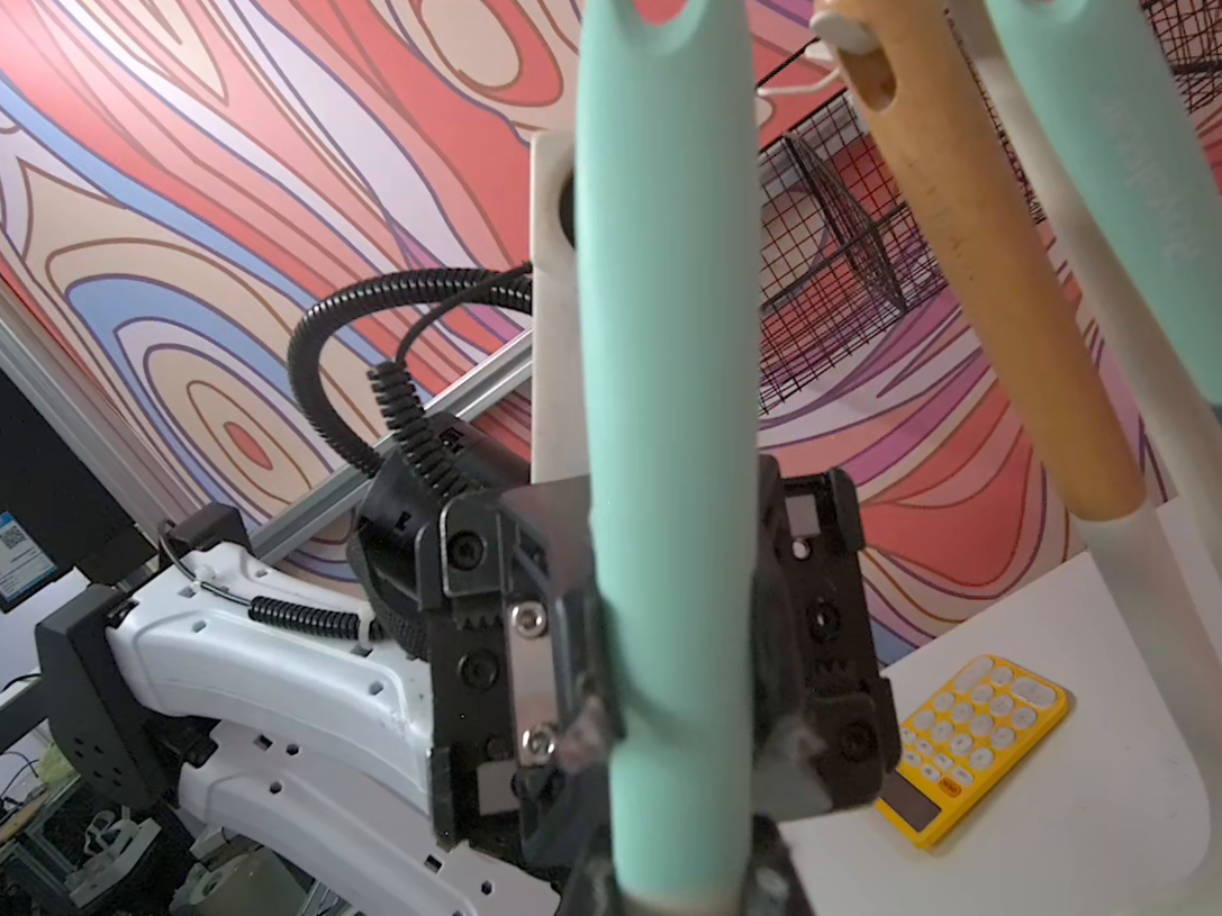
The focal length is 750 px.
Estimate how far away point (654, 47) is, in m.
0.061
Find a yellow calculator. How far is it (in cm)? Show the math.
Pixel: (987, 718)
Endpoints: (886, 816), (1033, 672)
Span in pixels = √((1033 - 886)² + (816 - 672)²) = 206 px
Actual span ≈ 14.0 cm
Depth = focal length × actual span / span in pixels = 750 × 14.0 / 206 = 51.0 cm
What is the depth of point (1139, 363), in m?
0.178
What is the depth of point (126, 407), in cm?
63.4
